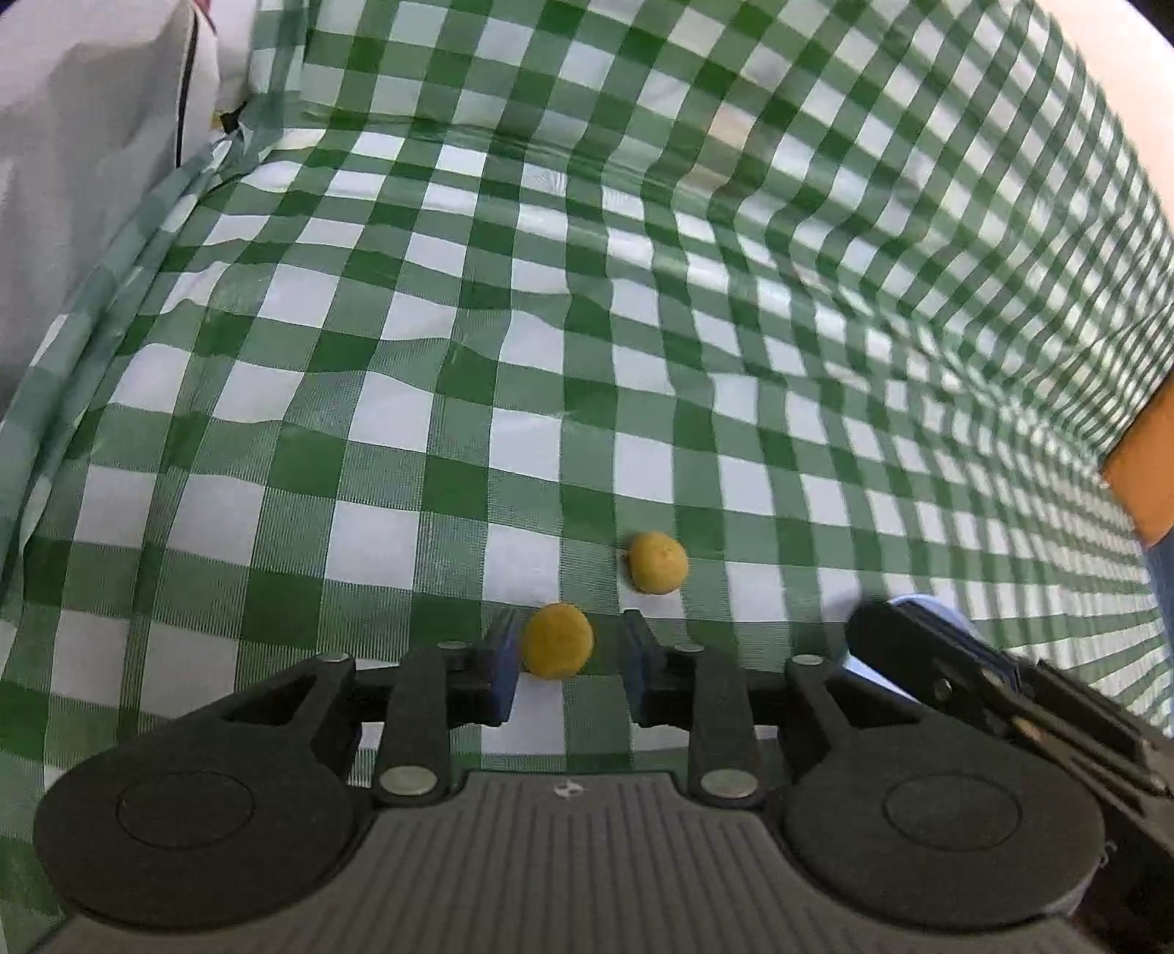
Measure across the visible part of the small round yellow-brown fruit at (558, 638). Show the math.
Physical size: about 2.8 cm
Opposite edges: (558, 602), (558, 679)
Size in the image = 679 - 602 = 77 px
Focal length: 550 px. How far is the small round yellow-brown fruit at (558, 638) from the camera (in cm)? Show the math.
Distance = focal length * physical size / size in the image = 550 * 2.8 / 77 = 20.0 cm
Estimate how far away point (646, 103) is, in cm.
32.7
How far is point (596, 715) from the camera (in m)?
0.20
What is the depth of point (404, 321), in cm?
24.5
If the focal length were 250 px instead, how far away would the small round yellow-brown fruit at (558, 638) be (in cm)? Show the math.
Distance = focal length * physical size / size in the image = 250 * 2.8 / 77 = 9.1 cm
